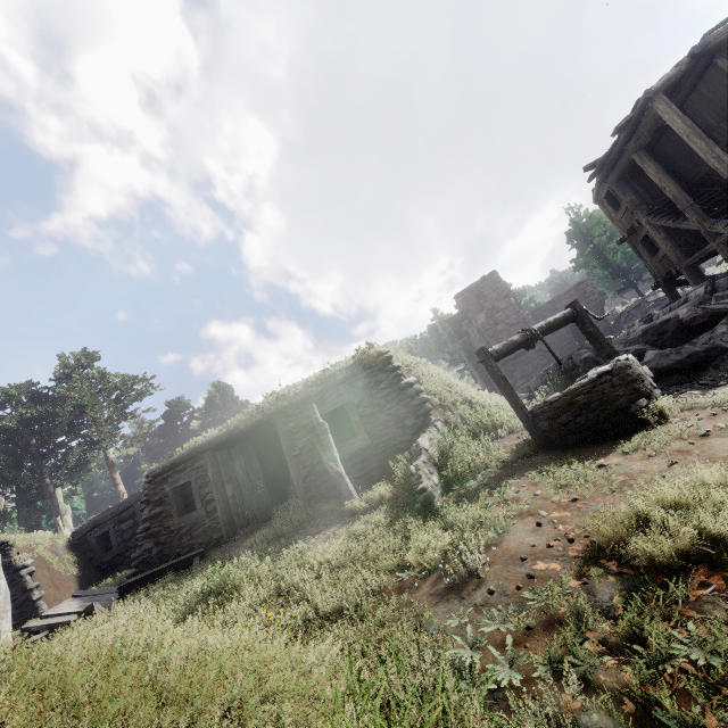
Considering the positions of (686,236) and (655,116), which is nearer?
(655,116)

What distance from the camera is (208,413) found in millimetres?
47062

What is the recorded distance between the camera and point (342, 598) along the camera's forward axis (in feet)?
11.9

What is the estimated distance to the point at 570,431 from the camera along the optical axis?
212 inches

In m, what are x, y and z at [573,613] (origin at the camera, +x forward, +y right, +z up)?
(2.45, 1.41, -1.68)

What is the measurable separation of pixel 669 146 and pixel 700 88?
2755 mm

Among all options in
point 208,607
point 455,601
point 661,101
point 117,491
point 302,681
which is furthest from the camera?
point 117,491

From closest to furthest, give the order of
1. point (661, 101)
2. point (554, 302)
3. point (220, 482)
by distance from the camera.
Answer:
1. point (220, 482)
2. point (661, 101)
3. point (554, 302)

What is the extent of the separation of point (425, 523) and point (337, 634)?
1.76 m

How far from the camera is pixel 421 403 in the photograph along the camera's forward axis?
8.14m

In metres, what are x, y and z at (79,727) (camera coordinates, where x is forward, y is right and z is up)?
(1.60, -1.25, -1.60)

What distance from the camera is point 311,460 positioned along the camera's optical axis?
9305mm

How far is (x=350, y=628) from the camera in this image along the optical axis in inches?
127

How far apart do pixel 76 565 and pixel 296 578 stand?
13273 millimetres

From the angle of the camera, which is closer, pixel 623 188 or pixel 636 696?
pixel 636 696

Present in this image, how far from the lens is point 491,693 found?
216 centimetres

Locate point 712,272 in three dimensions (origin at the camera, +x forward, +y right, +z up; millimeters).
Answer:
(29547, 28300, 7433)

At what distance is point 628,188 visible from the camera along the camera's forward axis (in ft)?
54.4

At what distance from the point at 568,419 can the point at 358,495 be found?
408cm

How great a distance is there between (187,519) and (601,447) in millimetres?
10510

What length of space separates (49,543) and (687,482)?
18.4 meters

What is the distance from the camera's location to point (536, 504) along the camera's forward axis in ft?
13.4

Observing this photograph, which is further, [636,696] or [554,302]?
[554,302]
